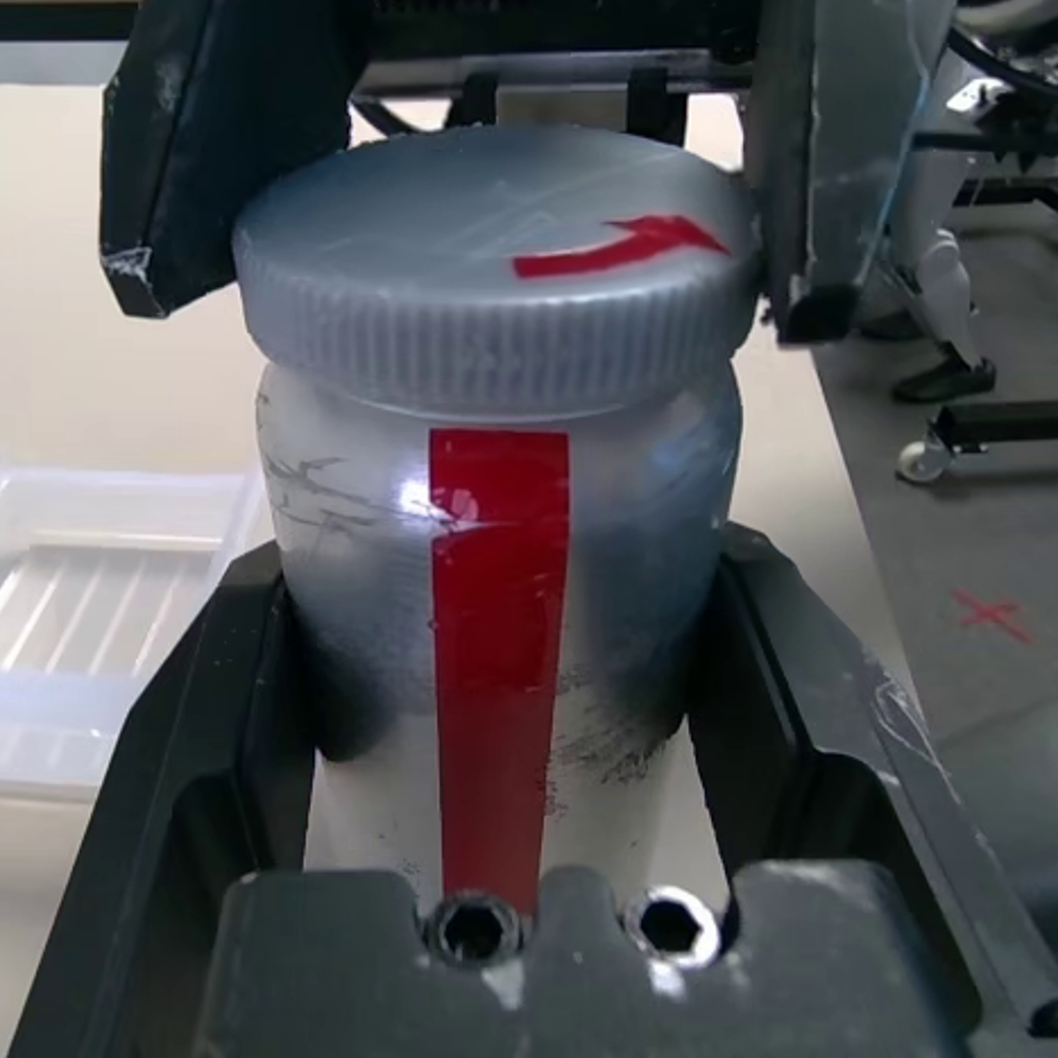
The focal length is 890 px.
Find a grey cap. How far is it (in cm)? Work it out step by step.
Position in the image: (495, 266)
Edges: (239, 270), (755, 270)
Size in the image = 755 - 239 = 516 px
Physical size ≈ 4.5 cm
Depth = focal length × physical size / size in the image = 890 × 4.5 / 516 = 7.8 cm
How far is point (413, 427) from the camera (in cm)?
7.7
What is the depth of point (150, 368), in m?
0.374
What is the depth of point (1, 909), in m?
0.196
